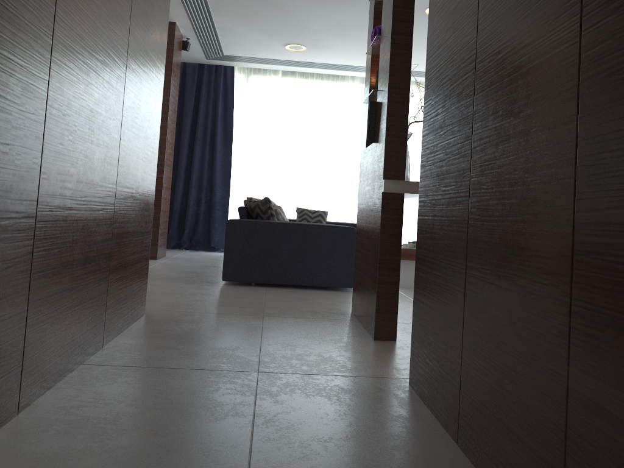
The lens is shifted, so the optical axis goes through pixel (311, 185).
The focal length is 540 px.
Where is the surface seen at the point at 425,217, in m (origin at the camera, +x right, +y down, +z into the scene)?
(0.38, 0.11, 1.82)

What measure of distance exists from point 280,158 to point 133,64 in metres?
5.26

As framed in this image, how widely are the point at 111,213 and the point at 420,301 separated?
1211 millimetres

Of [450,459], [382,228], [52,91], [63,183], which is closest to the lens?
[450,459]

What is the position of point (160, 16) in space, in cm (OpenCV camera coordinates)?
(-76, -85, 268)

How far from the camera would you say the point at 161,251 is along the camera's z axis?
583cm

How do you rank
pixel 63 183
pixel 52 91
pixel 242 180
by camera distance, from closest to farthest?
pixel 52 91, pixel 63 183, pixel 242 180

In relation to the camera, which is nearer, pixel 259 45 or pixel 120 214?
pixel 120 214

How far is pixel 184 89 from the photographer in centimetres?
742

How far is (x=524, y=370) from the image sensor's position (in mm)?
1056

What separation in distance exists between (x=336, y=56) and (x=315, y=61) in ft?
1.20

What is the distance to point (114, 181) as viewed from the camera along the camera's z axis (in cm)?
211

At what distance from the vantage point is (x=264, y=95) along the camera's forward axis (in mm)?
7489

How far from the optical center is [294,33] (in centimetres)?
591

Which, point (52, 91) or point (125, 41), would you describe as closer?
point (52, 91)

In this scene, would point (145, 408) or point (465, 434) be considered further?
point (145, 408)

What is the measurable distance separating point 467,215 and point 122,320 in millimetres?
1630

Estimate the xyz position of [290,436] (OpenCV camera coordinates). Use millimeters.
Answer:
(-55, 640, 1379)

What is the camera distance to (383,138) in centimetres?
263

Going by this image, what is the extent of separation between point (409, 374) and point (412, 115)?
6.11 meters

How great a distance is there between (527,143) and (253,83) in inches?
264

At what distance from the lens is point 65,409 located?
4.77 ft

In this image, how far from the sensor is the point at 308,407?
1.59 meters
